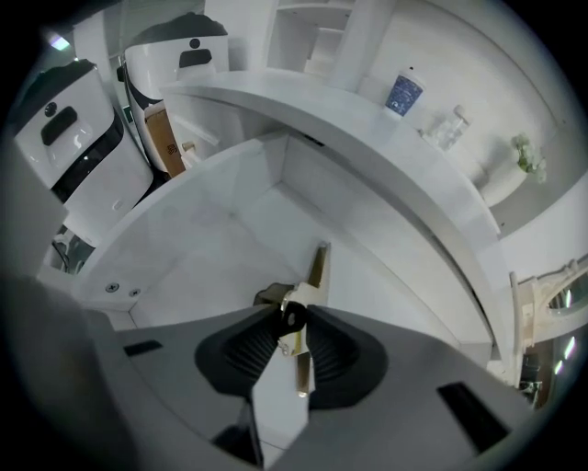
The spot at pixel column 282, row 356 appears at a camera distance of 4.5 inches.
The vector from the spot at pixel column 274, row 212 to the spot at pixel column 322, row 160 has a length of 3.6 inches.
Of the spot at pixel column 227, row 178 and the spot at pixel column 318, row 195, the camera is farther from the spot at pixel column 318, row 195.
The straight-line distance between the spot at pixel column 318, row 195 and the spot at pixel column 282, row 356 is 7.7 inches.
